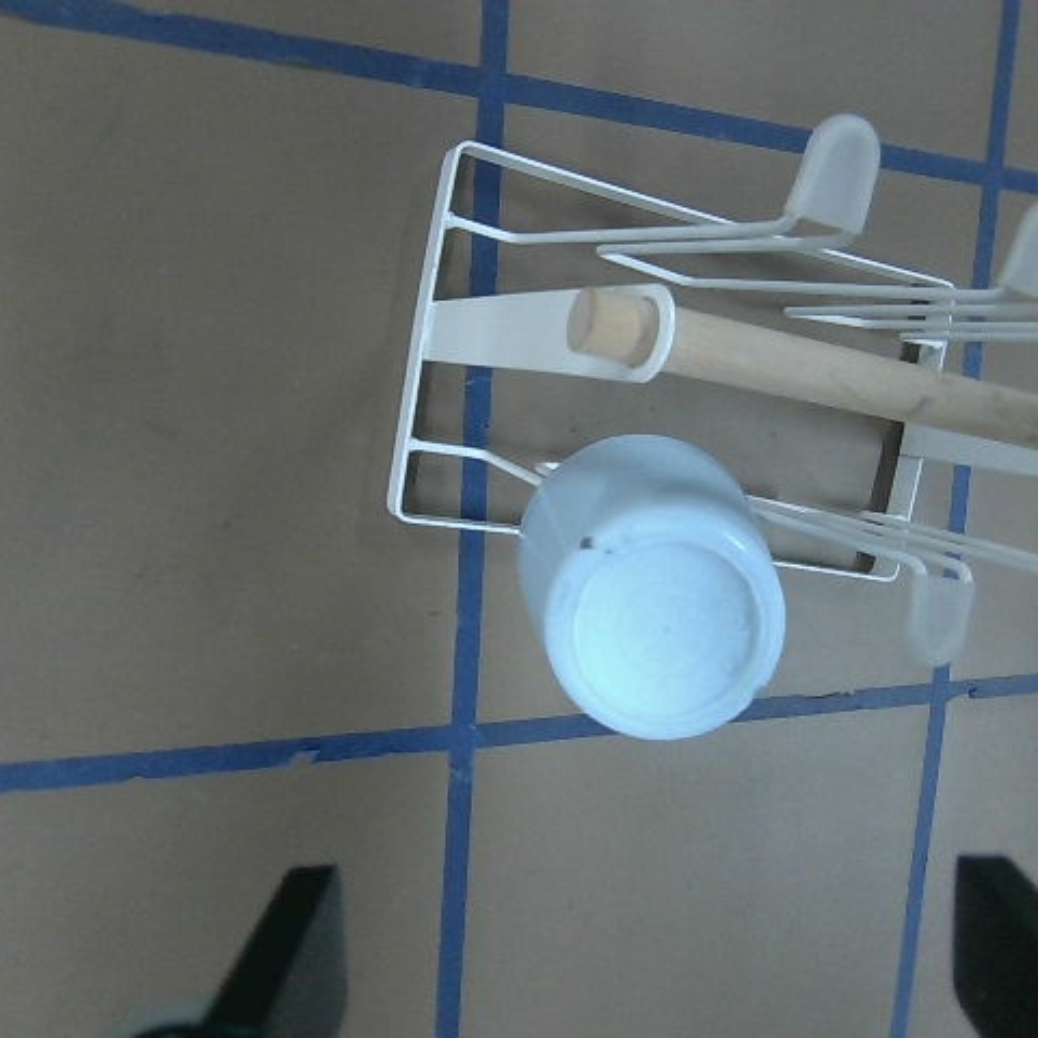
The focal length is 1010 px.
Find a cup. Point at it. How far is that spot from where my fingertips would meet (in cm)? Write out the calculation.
Where the fingertips would meet: pixel (640, 881), depth ≈ 16.0 cm
Cup: pixel (645, 567), depth ≈ 23.1 cm
Ahead = object depth - fingertip depth = 23.1 - 16.0 = 7.1 cm
Right of the fingertips ≈ 0.6 cm
Down from the fingertips ≈ -4.7 cm
Straight-line distance = √(ahead² + right² + down²) = √(7.1² + 0.6² + (-4.7)²) = 8.5 cm
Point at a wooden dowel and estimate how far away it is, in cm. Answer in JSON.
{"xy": [613, 325], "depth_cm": 19.5}
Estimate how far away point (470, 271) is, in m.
0.360
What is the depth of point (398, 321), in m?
0.353
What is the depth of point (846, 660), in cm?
45.4
